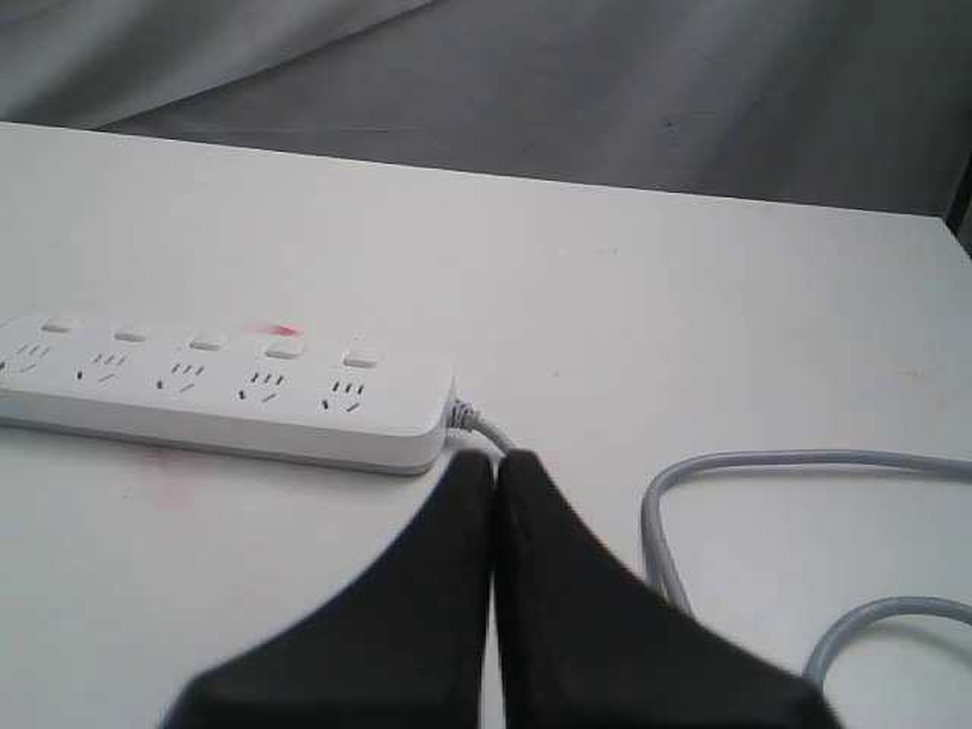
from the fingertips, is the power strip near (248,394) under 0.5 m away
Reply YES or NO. YES
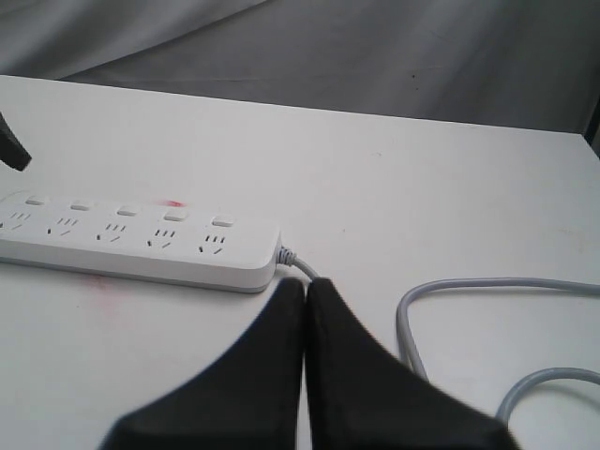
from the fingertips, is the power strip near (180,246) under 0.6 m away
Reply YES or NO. YES
